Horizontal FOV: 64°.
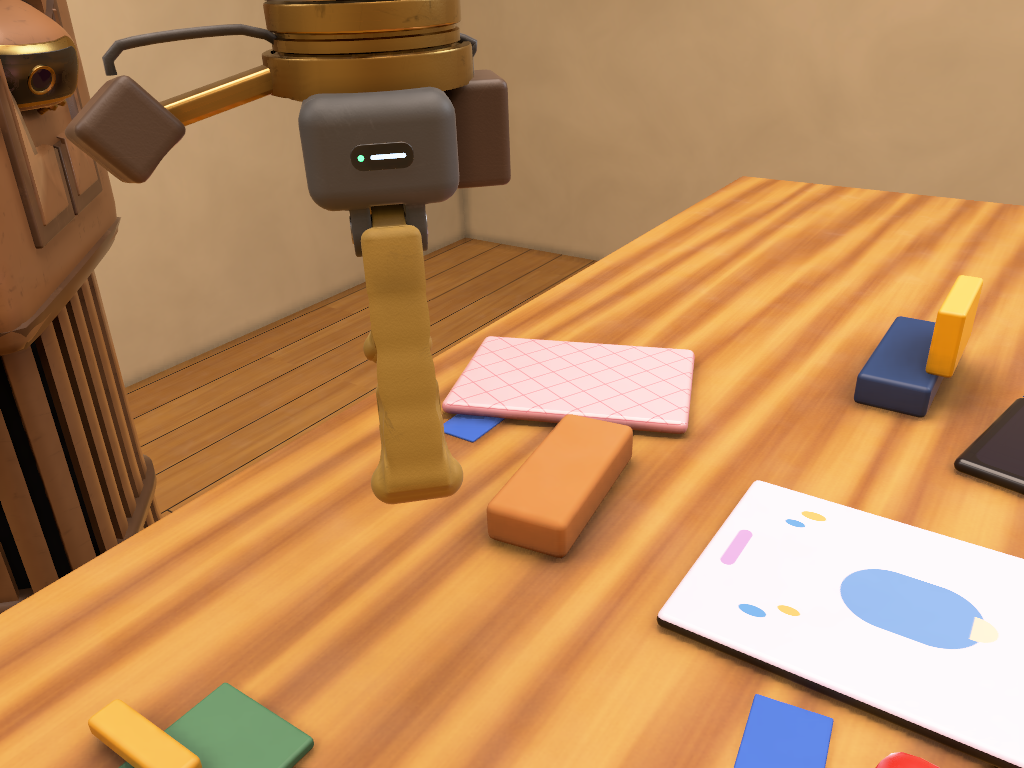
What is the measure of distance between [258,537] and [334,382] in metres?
1.777

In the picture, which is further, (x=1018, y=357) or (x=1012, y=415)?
(x=1018, y=357)

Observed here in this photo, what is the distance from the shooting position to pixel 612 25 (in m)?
2.667

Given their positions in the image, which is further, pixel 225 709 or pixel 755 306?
pixel 755 306

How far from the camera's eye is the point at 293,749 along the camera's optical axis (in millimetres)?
352

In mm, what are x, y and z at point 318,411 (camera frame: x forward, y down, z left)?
(2095, 70, 491)

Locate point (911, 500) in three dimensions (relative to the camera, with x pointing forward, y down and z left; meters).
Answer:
(0.504, 0.071, -0.244)

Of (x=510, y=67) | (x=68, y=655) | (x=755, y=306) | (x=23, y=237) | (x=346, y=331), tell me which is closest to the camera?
(x=68, y=655)

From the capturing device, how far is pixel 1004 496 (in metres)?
0.504

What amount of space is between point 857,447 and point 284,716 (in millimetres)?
399

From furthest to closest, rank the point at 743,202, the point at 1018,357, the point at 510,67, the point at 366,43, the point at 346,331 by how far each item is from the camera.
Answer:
the point at 510,67 > the point at 346,331 > the point at 743,202 > the point at 1018,357 > the point at 366,43

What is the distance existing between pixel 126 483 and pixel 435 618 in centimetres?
56.4

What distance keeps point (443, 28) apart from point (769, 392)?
0.446m

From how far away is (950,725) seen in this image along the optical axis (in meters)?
0.347

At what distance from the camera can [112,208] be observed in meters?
0.860

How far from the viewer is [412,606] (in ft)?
1.431

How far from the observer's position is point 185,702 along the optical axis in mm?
384

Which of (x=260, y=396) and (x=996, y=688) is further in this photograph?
(x=260, y=396)

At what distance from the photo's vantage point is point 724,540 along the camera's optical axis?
1.515ft

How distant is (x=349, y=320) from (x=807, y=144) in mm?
1501

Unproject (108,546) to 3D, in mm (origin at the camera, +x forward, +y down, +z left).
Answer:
(796, 157, 389)

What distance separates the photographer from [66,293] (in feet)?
2.322

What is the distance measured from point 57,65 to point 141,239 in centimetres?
168.0
